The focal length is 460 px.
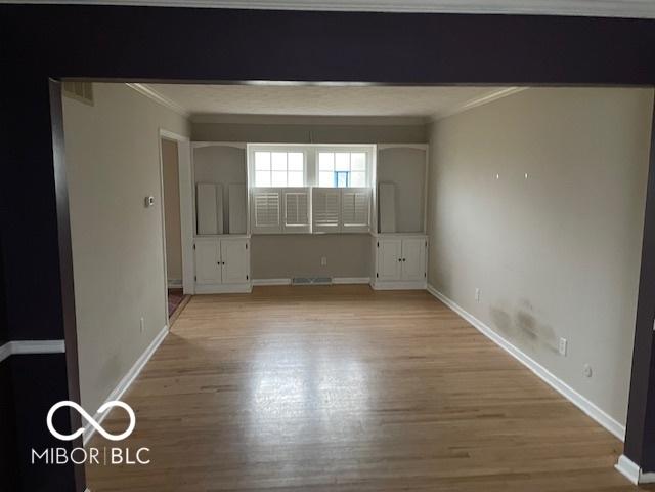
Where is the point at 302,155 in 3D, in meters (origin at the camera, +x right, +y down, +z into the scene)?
(-0.37, -1.35, 6.85)

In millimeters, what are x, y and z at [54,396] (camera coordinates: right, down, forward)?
(-1269, 697, 2135)

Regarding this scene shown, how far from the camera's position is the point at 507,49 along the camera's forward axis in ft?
6.95

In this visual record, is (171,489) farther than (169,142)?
No

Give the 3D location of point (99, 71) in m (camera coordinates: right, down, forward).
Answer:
(-0.98, -0.75, 1.98)

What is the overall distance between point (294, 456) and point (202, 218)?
4436 mm

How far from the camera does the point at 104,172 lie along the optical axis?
3240 millimetres

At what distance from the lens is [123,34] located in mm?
1981

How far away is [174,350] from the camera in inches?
174

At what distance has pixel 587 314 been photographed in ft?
10.6

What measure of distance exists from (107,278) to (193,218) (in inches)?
126

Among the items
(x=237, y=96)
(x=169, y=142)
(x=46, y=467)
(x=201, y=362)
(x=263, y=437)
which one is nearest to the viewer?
(x=46, y=467)

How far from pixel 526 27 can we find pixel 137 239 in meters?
3.29

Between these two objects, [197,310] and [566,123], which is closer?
[566,123]

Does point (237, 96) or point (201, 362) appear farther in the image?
point (237, 96)

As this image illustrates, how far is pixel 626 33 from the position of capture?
7.07 feet

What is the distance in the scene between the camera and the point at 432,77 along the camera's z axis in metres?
2.11

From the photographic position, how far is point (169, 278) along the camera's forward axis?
6.98 m

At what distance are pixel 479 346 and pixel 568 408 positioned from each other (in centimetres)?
123

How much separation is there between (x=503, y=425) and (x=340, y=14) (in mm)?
2683

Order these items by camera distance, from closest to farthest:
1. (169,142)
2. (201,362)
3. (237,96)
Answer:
(201,362) < (237,96) < (169,142)

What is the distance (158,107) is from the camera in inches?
188

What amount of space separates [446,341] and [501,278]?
0.84 metres
